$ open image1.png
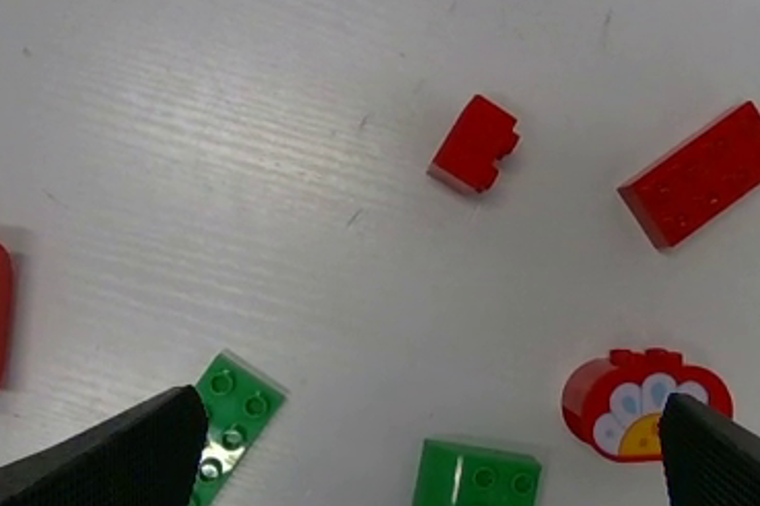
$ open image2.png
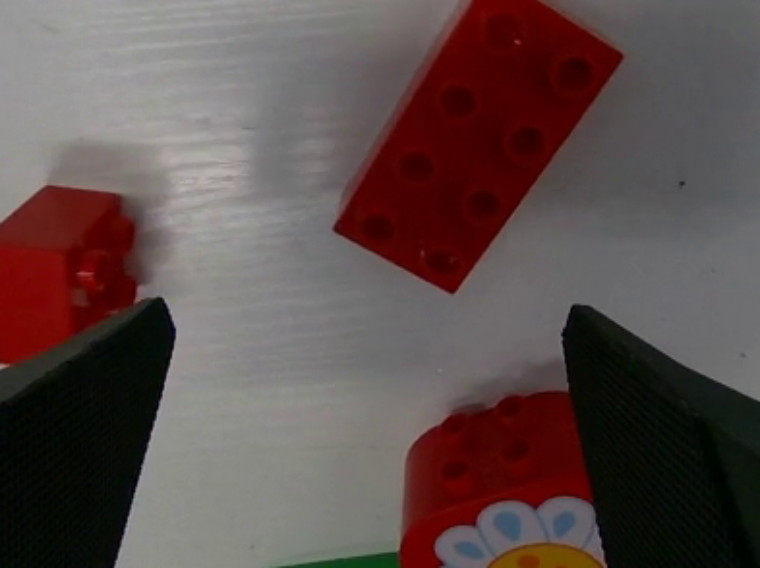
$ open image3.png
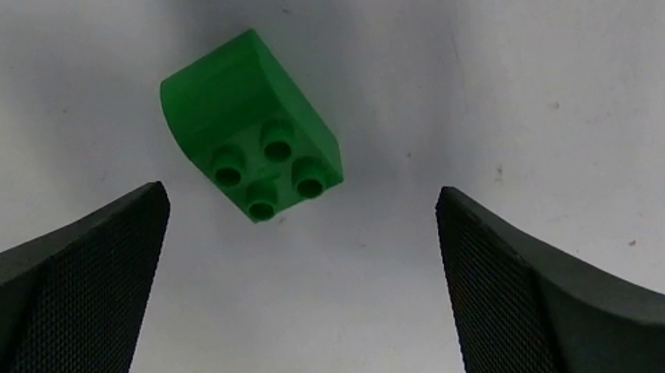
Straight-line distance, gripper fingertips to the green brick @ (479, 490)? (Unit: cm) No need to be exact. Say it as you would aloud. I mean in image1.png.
Eighteen centimetres.

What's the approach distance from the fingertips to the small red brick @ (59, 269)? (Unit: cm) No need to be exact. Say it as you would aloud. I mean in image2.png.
One centimetre.

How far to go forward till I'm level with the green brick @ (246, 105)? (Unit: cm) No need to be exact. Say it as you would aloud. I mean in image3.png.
One centimetre.

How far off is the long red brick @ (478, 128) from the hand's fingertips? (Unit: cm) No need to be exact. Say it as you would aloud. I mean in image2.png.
Four centimetres.

